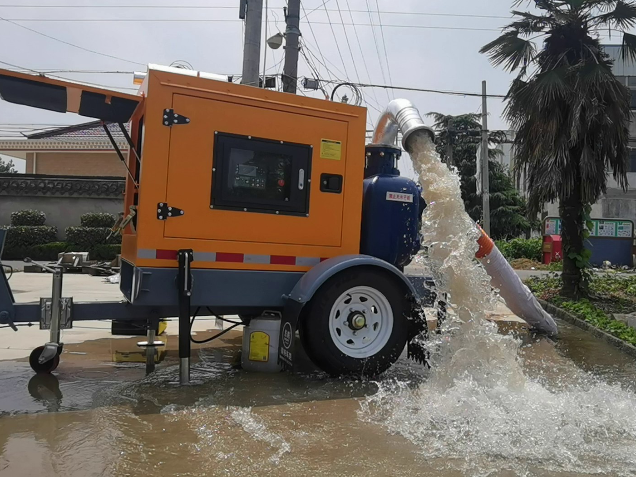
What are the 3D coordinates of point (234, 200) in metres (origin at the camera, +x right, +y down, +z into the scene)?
(-0.72, -0.32, 5.16)

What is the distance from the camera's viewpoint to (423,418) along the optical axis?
14.0 ft

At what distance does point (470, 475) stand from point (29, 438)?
274 cm

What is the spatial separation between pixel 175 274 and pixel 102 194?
20.2 meters

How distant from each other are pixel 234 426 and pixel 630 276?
13.0m

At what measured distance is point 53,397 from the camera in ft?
15.7

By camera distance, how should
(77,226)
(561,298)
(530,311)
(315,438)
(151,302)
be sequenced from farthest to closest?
(77,226) > (561,298) > (530,311) > (151,302) > (315,438)

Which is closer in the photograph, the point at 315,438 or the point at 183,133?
the point at 315,438

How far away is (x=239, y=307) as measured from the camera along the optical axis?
17.7ft

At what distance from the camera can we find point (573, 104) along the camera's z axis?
9.72m

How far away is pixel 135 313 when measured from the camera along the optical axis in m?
5.17

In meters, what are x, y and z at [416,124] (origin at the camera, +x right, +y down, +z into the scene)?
(0.99, -1.14, 5.92)

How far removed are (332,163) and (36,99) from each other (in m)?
2.53

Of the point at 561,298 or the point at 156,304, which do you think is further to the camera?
the point at 561,298

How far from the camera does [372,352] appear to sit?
5.33 meters

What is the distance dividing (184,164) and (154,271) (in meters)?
0.92

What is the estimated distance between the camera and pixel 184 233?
501cm

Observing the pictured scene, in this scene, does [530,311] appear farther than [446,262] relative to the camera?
Yes

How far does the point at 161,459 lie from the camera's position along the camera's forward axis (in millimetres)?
3527

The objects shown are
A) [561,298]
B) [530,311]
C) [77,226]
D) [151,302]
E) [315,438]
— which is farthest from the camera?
[77,226]

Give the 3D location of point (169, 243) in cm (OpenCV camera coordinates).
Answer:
(-122, 4, 497)

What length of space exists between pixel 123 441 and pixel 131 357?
2.26 m

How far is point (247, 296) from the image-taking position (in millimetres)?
5221
